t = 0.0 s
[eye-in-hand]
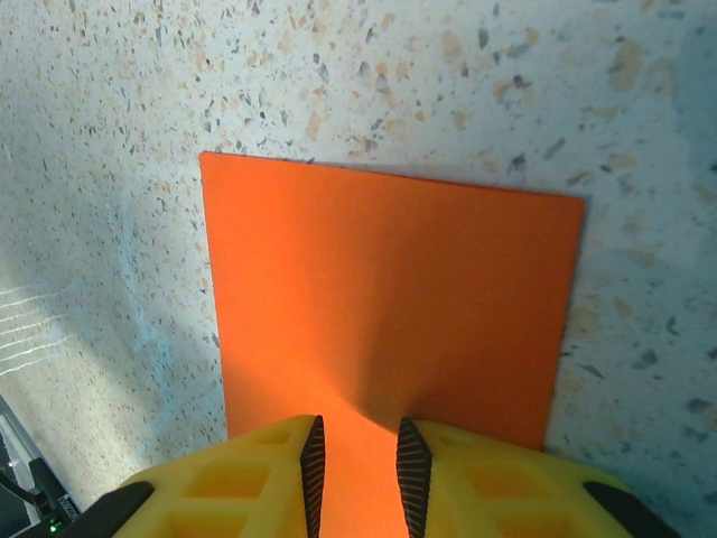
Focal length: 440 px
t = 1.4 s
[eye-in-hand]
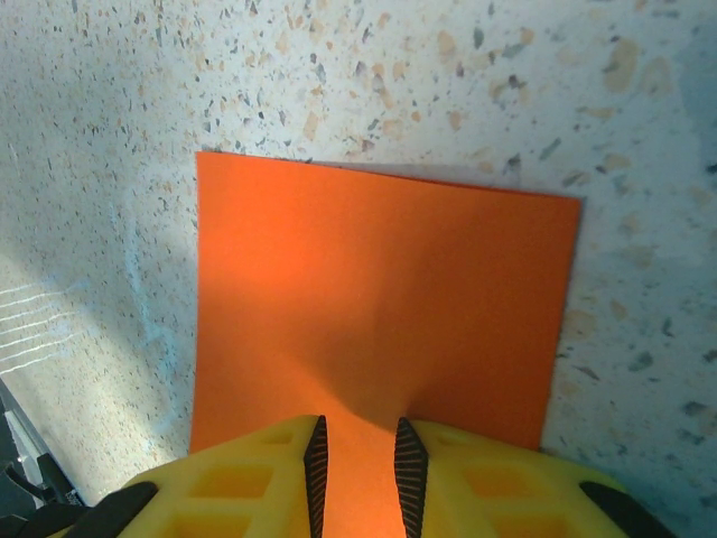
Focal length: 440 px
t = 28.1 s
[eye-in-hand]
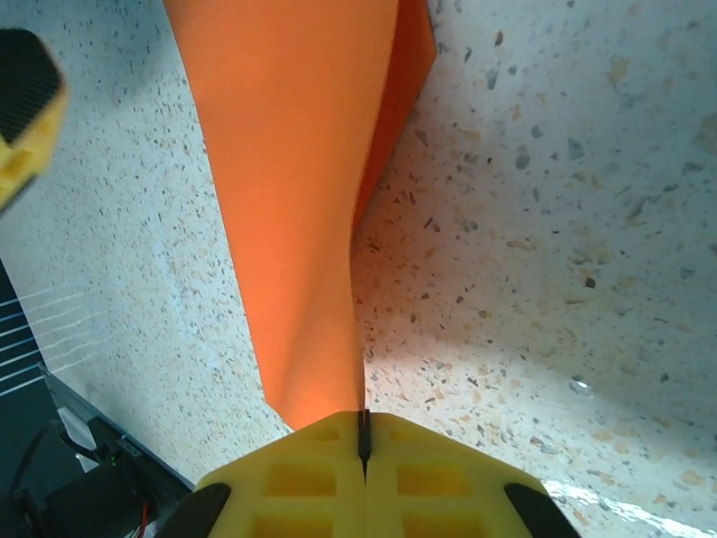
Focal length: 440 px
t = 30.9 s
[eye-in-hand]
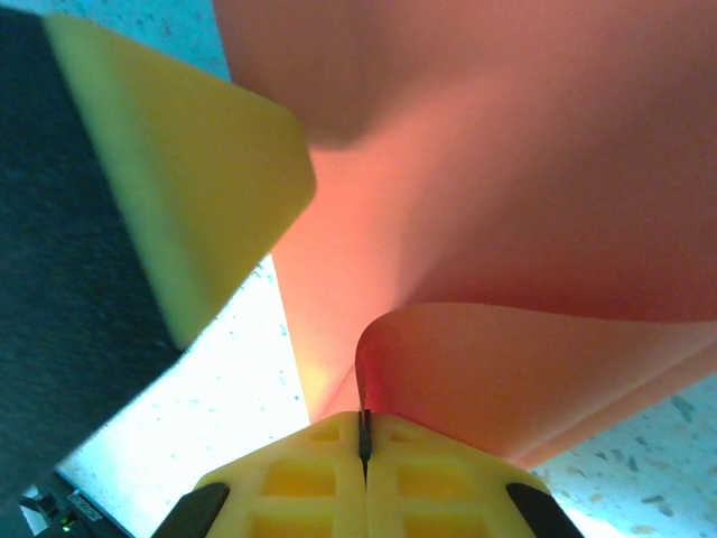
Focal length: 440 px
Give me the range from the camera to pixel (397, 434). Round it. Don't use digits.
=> Eight centimetres.
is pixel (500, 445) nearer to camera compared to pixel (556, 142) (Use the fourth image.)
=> No.
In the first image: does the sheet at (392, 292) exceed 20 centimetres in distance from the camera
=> No.
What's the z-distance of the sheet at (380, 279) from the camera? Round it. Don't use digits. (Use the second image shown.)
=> Nine centimetres.
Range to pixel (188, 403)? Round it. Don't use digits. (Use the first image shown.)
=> Sixteen centimetres.
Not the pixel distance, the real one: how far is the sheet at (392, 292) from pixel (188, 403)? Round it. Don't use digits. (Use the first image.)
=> Twelve centimetres.
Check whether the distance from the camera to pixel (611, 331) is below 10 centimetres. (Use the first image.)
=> Yes.
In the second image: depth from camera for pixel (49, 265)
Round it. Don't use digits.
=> Twenty-five centimetres.
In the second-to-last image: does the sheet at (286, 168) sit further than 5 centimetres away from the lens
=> Yes.
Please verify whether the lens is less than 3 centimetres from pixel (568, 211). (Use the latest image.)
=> No.
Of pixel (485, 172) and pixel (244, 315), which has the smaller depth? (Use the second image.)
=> Pixel (485, 172).
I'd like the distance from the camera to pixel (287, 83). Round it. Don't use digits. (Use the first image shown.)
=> Nine centimetres.
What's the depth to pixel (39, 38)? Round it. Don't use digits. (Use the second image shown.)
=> Seventeen centimetres.
